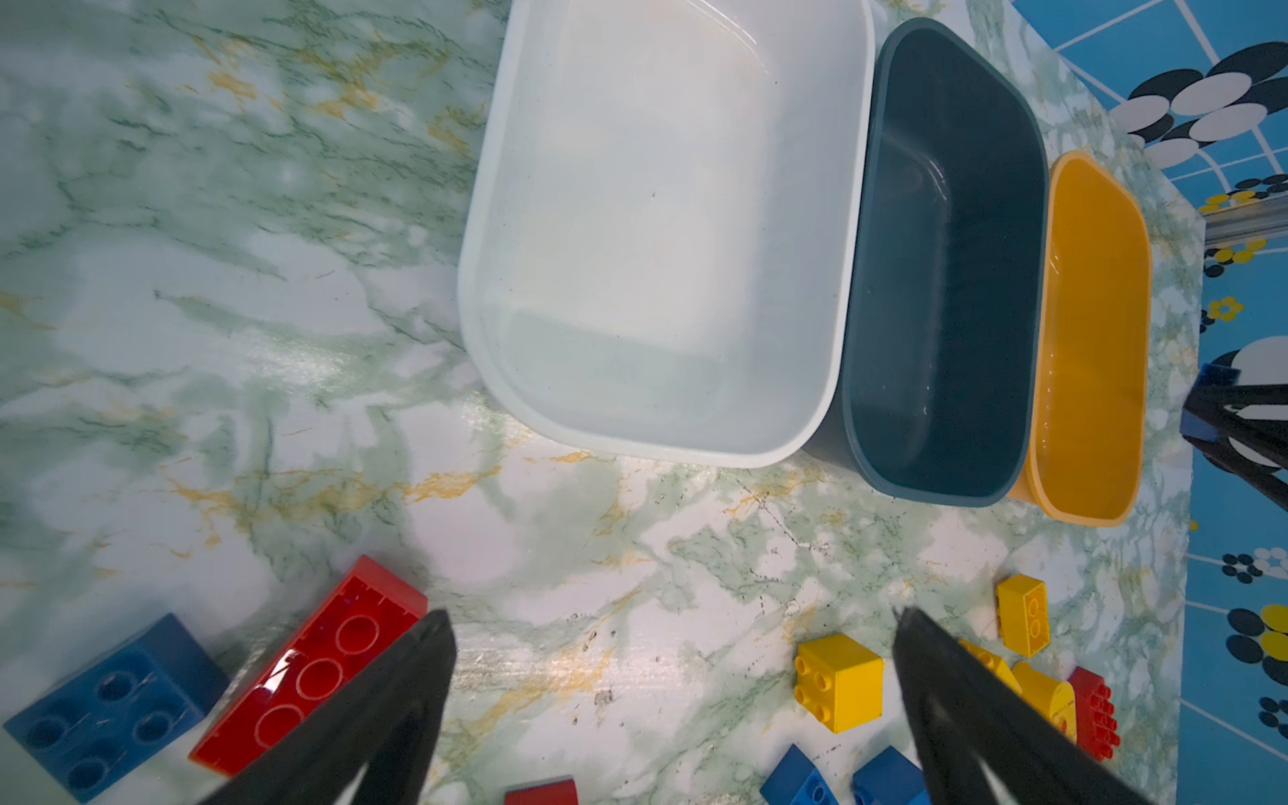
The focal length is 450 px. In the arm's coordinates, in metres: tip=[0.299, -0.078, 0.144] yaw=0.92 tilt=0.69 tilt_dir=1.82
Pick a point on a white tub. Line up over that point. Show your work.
White tub: pixel (488, 208)
Going straight down, the gripper lands at: (535, 504)
Gap right in the picture ≈ -0.030 m
Gap up in the picture ≈ 0.103 m
Picture right, in the arm's axes = (cos(yaw), sin(yaw)) = (cos(0.92), sin(0.92)) = (0.606, 0.796)
Picture up, in the arm's axes = (-sin(yaw), cos(yaw)) = (-0.796, 0.606)
Move = gap right * picture right + gap up * picture up = -0.030 * (0.606, 0.796) + 0.103 * (-0.796, 0.606) = (-0.100, 0.039) m
Target = tip + move = (0.299, -0.078) + (-0.100, 0.039) = (0.199, -0.039) m
Distance to move = sqrt((-0.100)^2 + 0.039^2) = 0.107 m
Lined up before moving (within 0.02 m)? 0.107 >= 0.02, so no
